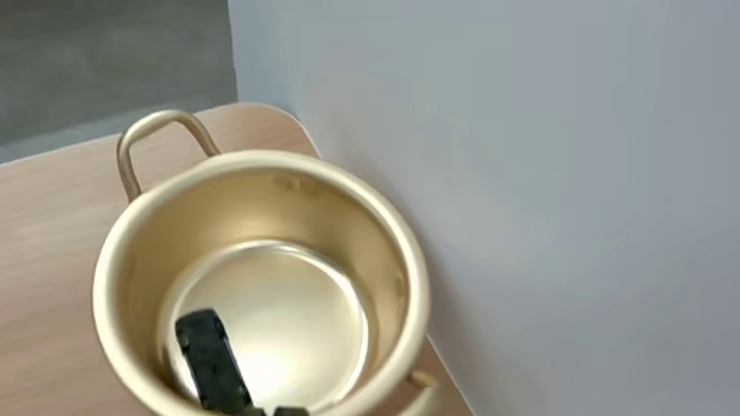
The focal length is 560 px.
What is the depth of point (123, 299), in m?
0.274
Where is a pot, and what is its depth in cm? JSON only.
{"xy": [271, 238], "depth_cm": 34.9}
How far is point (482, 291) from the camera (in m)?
0.268
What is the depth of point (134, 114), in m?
1.332
